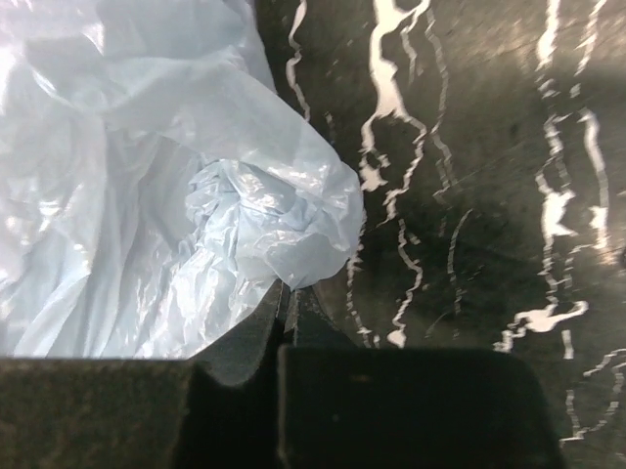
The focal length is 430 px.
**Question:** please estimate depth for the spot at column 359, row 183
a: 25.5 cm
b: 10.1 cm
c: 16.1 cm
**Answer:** c

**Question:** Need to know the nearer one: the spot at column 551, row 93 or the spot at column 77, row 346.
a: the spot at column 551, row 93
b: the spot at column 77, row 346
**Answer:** a

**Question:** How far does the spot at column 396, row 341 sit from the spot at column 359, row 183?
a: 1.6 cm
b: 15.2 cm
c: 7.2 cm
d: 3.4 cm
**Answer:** c

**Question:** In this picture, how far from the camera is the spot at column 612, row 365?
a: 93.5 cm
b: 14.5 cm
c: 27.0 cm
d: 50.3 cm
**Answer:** b

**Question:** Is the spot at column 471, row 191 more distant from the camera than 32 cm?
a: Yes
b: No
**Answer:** b

